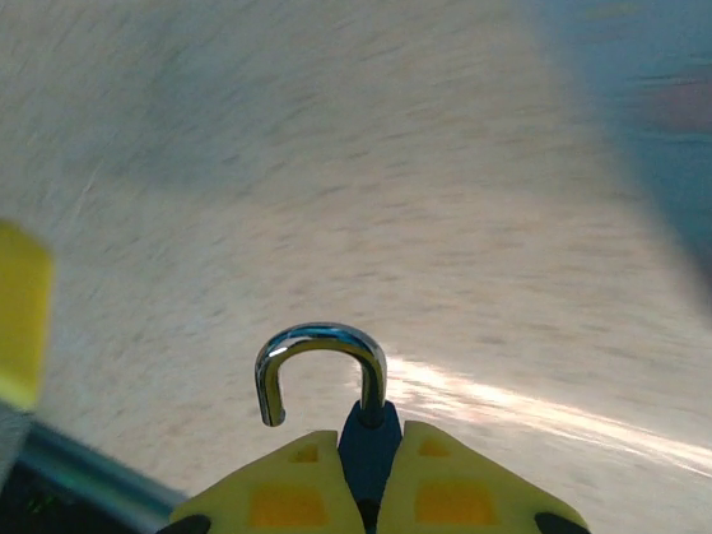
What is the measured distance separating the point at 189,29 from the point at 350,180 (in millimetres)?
111

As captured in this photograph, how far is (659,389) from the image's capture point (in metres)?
0.166

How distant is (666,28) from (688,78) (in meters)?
0.017

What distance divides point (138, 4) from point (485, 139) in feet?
0.619

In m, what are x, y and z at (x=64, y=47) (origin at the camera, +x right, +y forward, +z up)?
(-0.162, 0.277, 0.121)

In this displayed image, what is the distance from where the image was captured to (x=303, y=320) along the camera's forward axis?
0.229 meters

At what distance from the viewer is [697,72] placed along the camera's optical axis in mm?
148

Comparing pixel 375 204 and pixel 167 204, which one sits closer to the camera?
pixel 375 204

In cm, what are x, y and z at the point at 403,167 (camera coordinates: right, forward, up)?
(1.8, 19.6, 3.9)

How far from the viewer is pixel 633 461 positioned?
0.566 ft

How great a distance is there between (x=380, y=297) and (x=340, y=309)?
0.020 metres

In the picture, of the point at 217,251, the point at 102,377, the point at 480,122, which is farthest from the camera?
the point at 102,377

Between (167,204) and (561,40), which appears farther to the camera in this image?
(167,204)

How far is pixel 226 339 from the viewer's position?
0.254 meters

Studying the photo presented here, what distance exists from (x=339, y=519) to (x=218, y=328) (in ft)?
0.671

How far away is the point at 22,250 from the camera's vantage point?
0.110m

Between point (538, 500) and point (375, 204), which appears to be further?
point (375, 204)

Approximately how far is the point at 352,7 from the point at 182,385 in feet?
0.678

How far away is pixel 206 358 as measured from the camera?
0.860 feet

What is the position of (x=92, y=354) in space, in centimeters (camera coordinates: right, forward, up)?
(-16.3, 30.8, -5.4)

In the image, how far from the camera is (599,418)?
0.577 feet

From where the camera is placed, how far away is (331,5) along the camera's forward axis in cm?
20.0

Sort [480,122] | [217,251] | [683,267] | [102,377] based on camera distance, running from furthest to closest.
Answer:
[102,377], [217,251], [480,122], [683,267]
